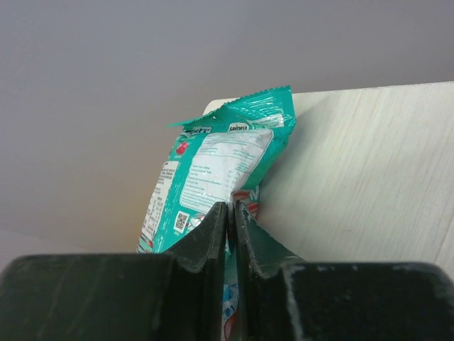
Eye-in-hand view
- fingertip distance (the teal candy bag at pixel <225, 148>) (millimetres): 32
